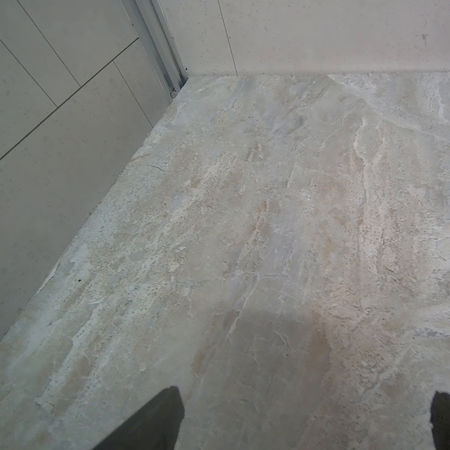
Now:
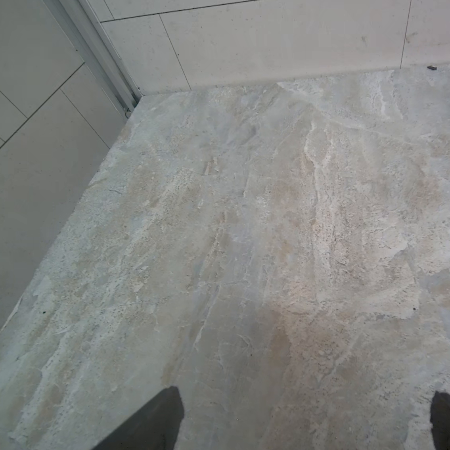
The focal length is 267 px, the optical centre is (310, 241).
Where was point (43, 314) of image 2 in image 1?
[78, 282]
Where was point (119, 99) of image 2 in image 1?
[166, 77]
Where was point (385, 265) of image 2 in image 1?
[439, 278]
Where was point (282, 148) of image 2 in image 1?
[330, 141]
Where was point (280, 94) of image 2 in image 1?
[331, 87]
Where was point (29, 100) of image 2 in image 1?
[84, 69]
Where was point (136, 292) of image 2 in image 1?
[171, 272]
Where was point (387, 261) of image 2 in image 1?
[442, 274]
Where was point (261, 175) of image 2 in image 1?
[306, 167]
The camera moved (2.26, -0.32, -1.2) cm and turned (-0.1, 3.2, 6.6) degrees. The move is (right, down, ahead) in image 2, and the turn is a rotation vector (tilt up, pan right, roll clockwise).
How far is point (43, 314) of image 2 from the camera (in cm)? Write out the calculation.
Match in image 1: (78, 282)
Lens distortion: small, but non-square pixels can throw off triangulation
Estimated depth ≈ 20.2 cm
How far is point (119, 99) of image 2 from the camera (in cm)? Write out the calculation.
Match in image 1: (166, 77)
Lens distortion: small, but non-square pixels can throw off triangulation
Estimated depth ≈ 37.2 cm
